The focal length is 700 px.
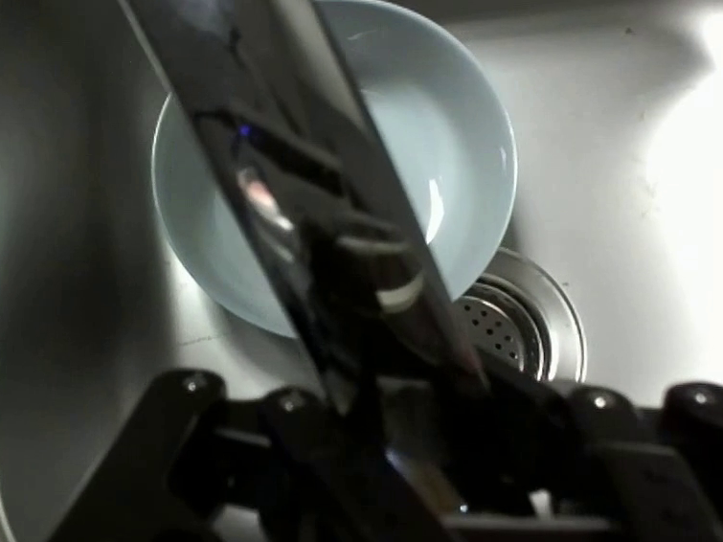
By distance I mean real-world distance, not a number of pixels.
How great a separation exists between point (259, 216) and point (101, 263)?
0.26 m

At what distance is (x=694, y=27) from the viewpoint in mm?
446

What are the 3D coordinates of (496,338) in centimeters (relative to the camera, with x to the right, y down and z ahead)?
(7.5, 3.9, 40.6)

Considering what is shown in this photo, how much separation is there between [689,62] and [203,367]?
33.6cm

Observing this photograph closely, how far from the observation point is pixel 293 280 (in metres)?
0.13

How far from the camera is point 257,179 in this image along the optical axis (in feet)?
0.41

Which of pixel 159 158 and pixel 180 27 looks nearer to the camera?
pixel 180 27

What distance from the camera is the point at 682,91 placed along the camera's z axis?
0.44 m

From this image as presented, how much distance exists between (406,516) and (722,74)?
0.43 metres

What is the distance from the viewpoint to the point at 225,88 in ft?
0.40

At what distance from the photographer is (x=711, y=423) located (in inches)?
4.76

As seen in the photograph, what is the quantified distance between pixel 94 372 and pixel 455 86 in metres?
0.24

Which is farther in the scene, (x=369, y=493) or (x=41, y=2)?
(x=41, y=2)

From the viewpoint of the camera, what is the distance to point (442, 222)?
1.339 feet

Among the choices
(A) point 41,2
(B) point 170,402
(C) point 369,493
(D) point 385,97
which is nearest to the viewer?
(C) point 369,493

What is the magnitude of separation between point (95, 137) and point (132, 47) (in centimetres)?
6.6

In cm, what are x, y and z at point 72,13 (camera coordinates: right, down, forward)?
(-14.7, -13.1, 34.9)

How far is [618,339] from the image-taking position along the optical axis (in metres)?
0.40

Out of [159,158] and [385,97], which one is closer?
[159,158]

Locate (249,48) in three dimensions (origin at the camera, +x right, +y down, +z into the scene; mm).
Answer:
(-19, -38, 120)

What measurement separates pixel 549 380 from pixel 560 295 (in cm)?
5.1

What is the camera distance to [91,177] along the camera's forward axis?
0.36 meters

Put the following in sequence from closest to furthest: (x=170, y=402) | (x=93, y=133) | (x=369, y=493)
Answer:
(x=369, y=493)
(x=170, y=402)
(x=93, y=133)
